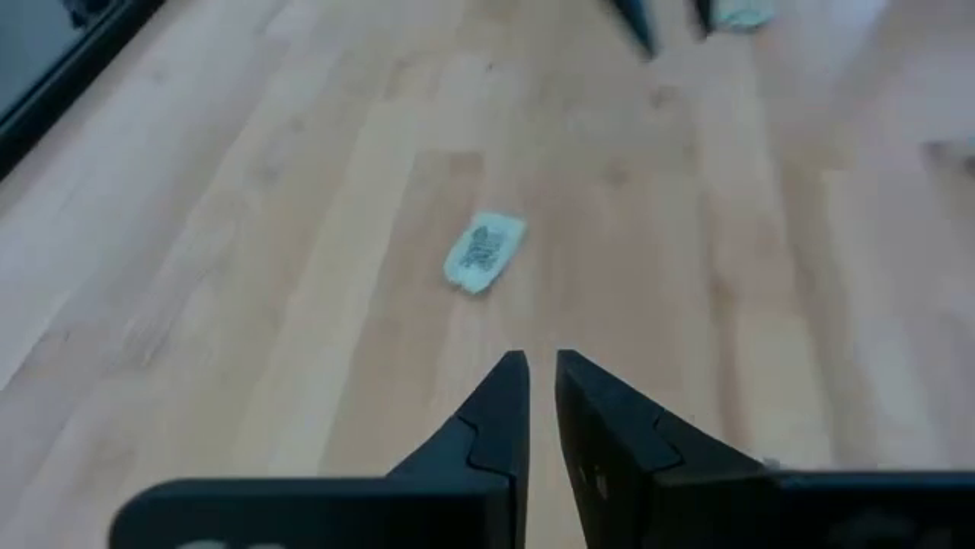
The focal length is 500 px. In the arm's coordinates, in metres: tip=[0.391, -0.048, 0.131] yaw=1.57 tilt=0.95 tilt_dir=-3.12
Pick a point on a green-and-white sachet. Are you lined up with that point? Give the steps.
Green-and-white sachet: at (485, 250)
Where the gripper would land, going straight down: (522, 492)
Gap right in the picture ≈ -0.018 m
Gap up in the picture ≈ 0.131 m
Picture right, in the arm's axes = (cos(yaw), sin(yaw)) = (cos(1.57), sin(1.57)) = (0.001, 1.000)
Picture up, in the arm's axes = (-sin(yaw), cos(yaw)) = (-1.000, 0.001)
Move = gap right · picture right + gap up · picture up = -0.018 · (0.001, 1.000) + 0.131 · (-1.000, 0.001) = (-0.131, -0.018) m
Target = tip + move = (0.391, -0.048) + (-0.131, -0.018) = (0.260, -0.066) m
Distance to move = √((-0.131)² + (-0.018)²) = 0.132 m
Lined up (within 0.02 m)? 0.132 ≥ 0.02, so no
